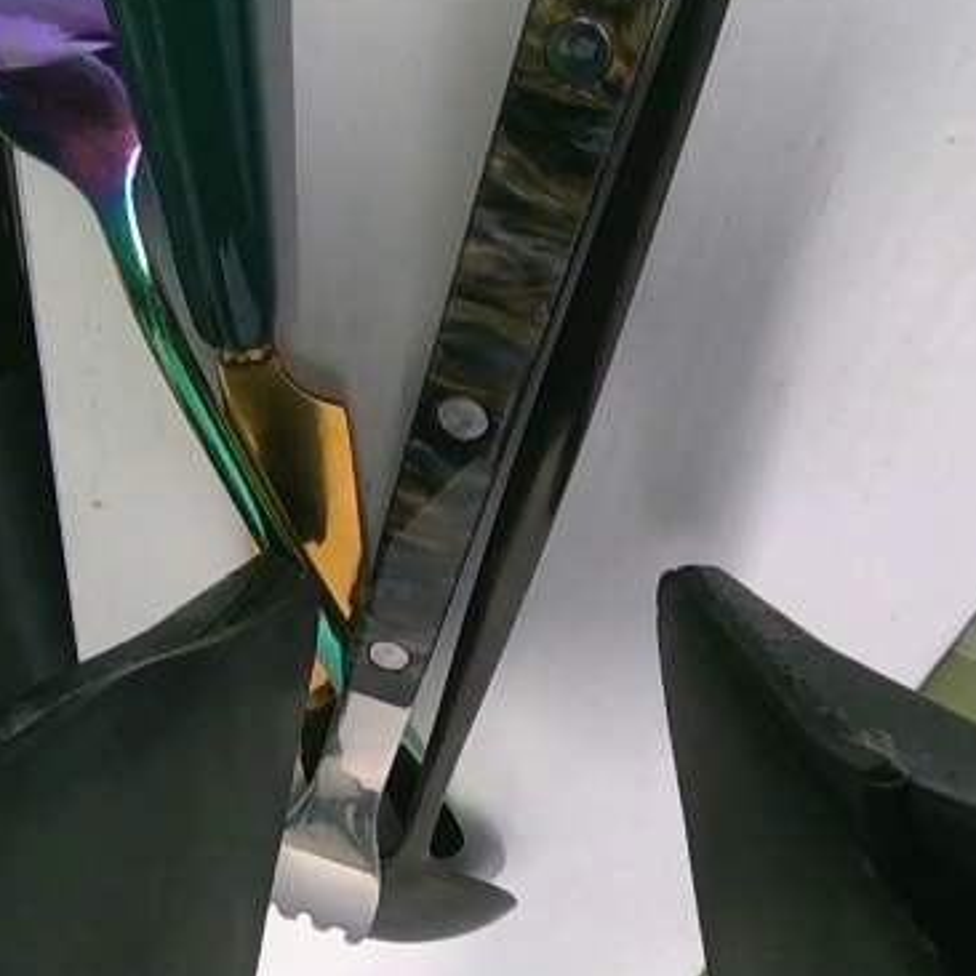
Starting your eye at the iridescent fork seen at (54, 25) in the image and moving it to the marbled brown handle seen at (508, 268), does your gaze move right or left?
=> right
If you cut the photo vertically between the dark green handle seen at (174, 52) and the marbled brown handle seen at (508, 268), would the marbled brown handle seen at (508, 268) be on the left-hand piece?
=> no
Turn the image a quarter turn anticlockwise: which of the marbled brown handle seen at (508, 268) or the iridescent fork seen at (54, 25) is then nearer the left-hand edge?
=> the iridescent fork
Splitting the image down the middle and listing items per half, on which half's list, right or left, does the iridescent fork seen at (54, 25) not appear?
=> right
Treated as a south-up map, would the marbled brown handle seen at (508, 268) lie to the south of the iridescent fork seen at (54, 25)?
=> no
Where should a robot be, right or left of the dark green handle seen at (174, 52), to push it away from the side edge of the picture it's nearest?
=> left
